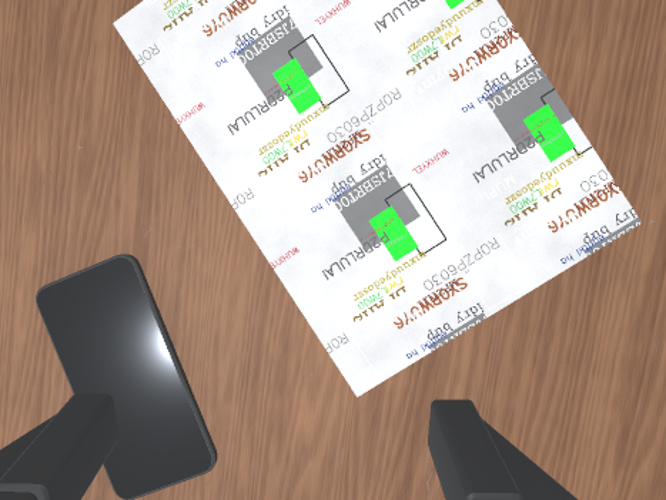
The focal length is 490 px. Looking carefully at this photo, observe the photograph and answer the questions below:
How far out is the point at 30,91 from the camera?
327mm

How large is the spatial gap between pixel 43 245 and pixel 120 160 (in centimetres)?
8.1

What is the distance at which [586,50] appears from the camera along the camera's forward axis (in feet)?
1.029

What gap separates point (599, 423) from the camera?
12.56 inches

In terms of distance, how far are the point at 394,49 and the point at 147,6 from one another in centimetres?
16.4

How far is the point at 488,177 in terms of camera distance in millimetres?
317

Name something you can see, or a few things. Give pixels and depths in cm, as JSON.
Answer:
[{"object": "phone", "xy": [131, 366], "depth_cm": 32.1}]

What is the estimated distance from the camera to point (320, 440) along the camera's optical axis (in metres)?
0.326

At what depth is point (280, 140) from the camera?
322 millimetres

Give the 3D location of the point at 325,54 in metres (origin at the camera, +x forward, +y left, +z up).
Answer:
(0.319, 0.005, 0.125)

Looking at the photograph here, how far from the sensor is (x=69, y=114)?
327 millimetres

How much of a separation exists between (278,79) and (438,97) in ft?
0.338

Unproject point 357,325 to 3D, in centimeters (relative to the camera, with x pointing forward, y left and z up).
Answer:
(32.3, -1.6, -5.0)

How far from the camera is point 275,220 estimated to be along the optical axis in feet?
1.060
